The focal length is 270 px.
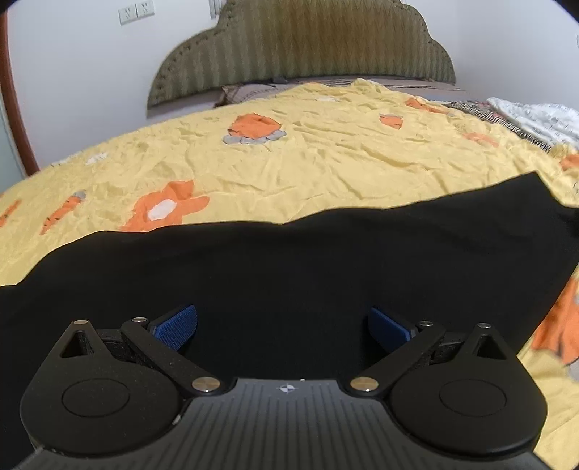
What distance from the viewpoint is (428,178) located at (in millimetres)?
269

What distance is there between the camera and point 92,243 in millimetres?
189

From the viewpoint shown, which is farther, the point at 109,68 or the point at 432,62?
the point at 432,62

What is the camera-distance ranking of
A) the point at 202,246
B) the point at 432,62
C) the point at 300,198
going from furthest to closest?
the point at 432,62, the point at 300,198, the point at 202,246

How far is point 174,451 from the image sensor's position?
0.122ft

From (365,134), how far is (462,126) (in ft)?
0.959

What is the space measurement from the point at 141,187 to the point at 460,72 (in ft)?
7.580

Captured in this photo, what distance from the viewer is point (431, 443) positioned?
1.50 inches

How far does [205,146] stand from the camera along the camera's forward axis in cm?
38.4

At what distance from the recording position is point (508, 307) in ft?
0.427

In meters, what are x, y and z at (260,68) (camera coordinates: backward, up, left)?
(-1.127, 0.857, 0.126)

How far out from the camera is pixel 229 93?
1038 millimetres

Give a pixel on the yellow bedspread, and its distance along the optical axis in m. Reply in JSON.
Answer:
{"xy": [326, 163], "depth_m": 0.304}

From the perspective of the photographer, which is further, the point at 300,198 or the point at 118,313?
the point at 300,198

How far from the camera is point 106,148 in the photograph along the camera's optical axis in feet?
1.642

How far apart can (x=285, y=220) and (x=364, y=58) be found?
1.543 metres

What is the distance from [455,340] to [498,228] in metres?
0.175

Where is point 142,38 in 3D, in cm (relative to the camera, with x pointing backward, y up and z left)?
(-83.6, 94.0, 65.7)
